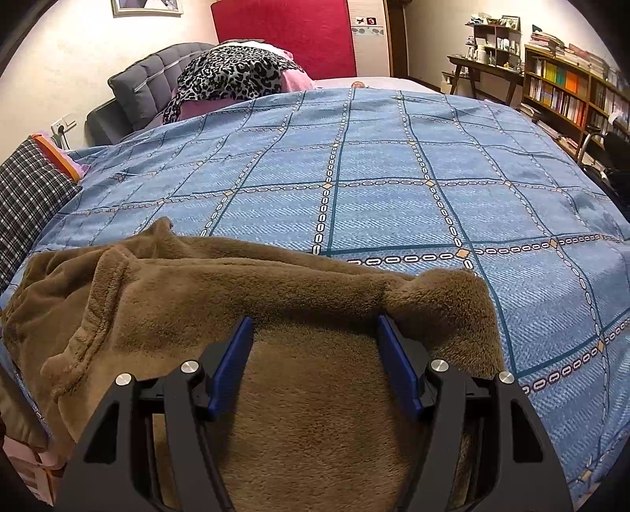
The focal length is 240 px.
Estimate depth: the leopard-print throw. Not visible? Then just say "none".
about 789 millimeters

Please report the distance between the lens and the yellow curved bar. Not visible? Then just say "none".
none

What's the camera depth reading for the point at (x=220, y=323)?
about 123 millimeters

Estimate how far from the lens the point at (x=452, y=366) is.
about 71 millimeters

